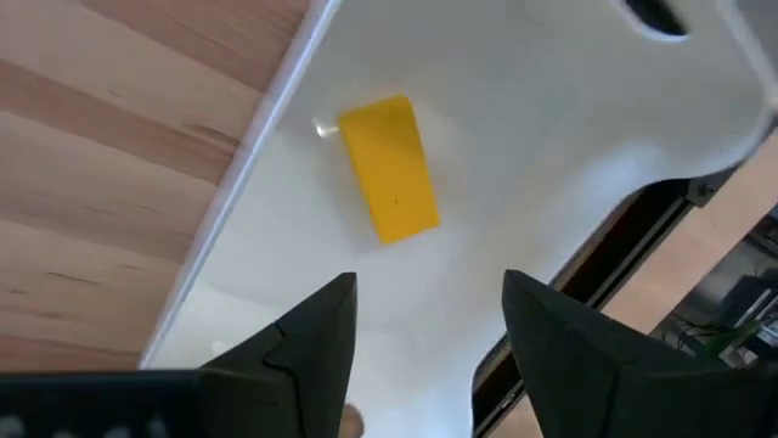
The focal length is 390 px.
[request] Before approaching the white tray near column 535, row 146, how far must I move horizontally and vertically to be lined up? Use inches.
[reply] 2.5 right / 0.8 up
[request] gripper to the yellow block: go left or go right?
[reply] left
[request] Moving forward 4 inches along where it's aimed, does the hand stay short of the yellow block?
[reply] No
